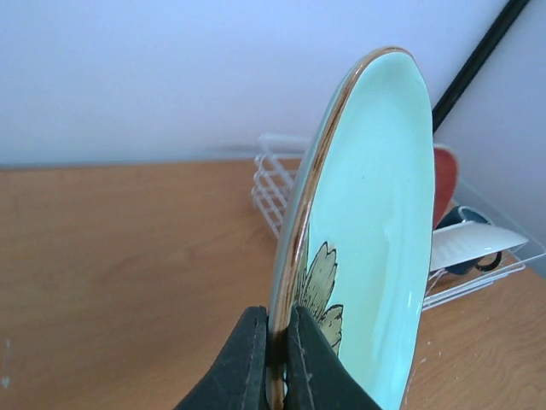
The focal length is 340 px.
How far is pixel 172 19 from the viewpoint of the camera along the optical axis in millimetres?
431

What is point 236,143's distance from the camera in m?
0.63

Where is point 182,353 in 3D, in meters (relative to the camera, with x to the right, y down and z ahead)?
(-0.089, 0.149, 0.336)

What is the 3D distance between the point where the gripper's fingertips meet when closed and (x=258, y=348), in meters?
0.03

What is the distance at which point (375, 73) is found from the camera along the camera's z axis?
0.417 ft

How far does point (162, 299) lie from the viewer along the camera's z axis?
373 mm

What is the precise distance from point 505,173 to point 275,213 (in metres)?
0.61

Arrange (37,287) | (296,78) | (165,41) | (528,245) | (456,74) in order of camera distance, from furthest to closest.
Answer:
(456,74)
(528,245)
(296,78)
(165,41)
(37,287)

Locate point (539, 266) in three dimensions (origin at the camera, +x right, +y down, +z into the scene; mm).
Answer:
(610, 136, 747)

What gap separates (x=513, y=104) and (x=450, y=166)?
488 millimetres

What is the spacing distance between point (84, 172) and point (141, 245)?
155 millimetres

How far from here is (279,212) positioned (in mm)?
552

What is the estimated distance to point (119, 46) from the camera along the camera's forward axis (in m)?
0.42

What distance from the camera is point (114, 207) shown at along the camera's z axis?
1.470 ft

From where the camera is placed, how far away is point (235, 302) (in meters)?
0.40

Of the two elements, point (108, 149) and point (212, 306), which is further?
point (108, 149)

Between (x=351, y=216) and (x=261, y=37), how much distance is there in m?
0.45

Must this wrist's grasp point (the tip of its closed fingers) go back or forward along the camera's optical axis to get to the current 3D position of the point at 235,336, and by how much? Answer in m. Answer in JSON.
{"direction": "back", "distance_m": 0.023}

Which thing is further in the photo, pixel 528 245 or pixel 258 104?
pixel 528 245

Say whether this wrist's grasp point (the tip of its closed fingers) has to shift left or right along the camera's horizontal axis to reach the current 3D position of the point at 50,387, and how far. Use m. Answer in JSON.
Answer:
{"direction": "left", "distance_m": 0.186}

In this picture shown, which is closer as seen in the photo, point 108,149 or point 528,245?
point 108,149

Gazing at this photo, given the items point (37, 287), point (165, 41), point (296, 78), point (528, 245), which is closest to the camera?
point (37, 287)

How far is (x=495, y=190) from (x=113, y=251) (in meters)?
0.85

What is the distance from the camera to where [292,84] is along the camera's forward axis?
0.60 meters

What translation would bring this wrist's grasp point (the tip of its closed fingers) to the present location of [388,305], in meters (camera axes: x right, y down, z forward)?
(0.070, 0.025, 0.104)

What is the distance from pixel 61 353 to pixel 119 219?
17.9 centimetres

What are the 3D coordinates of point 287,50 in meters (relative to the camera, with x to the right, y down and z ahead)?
(0.028, -0.255, 0.546)
